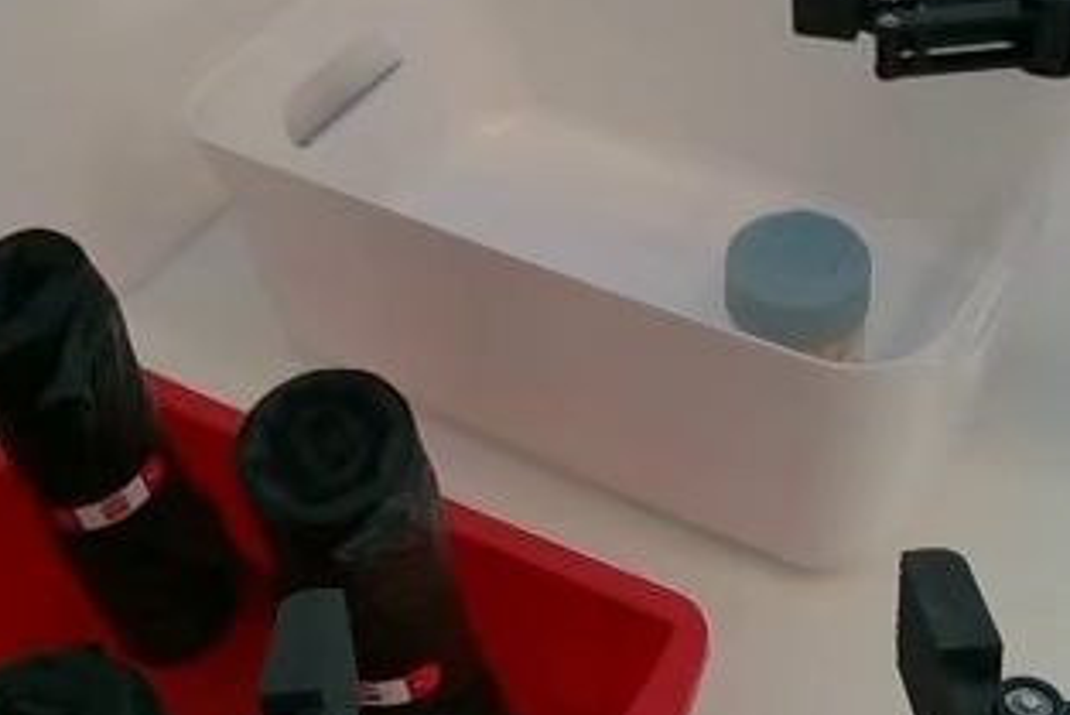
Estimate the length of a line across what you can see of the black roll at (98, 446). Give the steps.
Actual span ≈ 3.8 cm
Endpoints: (31, 487), (154, 413)
Apparent span = √((154 − 31)² + (487 − 413)²) = 144 px
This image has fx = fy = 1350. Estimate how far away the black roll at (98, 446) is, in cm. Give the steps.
Distance = focal length × actual span / apparent span = 1350 × 3.8 / 144 = 35.6 cm
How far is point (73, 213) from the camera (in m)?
0.568
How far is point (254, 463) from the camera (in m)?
0.305
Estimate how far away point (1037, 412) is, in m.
0.502
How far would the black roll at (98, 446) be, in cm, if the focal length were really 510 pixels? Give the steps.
Distance = focal length × actual span / apparent span = 510 × 3.8 / 144 = 13.5 cm
